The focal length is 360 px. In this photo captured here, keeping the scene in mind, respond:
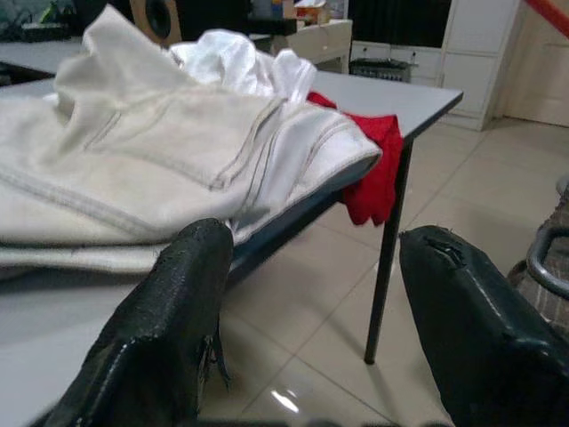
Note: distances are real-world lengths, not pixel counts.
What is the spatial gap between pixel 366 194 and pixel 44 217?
264mm

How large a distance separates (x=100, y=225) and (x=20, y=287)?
0.184 ft

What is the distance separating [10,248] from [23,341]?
0.154 feet

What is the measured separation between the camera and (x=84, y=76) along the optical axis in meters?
0.353

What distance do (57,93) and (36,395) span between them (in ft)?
0.894

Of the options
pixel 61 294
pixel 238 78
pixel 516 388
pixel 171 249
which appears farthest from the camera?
pixel 238 78

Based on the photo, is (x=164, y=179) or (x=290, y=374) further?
(x=290, y=374)

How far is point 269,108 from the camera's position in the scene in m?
0.315

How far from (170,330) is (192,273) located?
0.045 ft

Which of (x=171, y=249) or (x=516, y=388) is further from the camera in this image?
(x=171, y=249)

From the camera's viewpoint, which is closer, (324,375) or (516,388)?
(516,388)

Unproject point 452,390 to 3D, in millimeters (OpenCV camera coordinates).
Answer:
(33, 36, 74)

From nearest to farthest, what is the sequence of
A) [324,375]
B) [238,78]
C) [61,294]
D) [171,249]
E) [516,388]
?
[516,388]
[171,249]
[61,294]
[238,78]
[324,375]

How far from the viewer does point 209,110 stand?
319 millimetres

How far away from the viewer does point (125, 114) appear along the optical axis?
30.6 centimetres

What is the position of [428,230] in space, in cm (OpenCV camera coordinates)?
(3.5, 0.4, 9.2)

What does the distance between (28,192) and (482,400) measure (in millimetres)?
227

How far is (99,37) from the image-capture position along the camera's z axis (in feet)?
1.214

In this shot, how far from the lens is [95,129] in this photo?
0.276 meters

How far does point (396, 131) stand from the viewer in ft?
1.412

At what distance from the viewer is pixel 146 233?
0.188 m

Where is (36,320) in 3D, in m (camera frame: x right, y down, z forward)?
(-0.124, 0.052, 0.176)

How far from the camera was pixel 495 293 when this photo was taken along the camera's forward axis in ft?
0.215
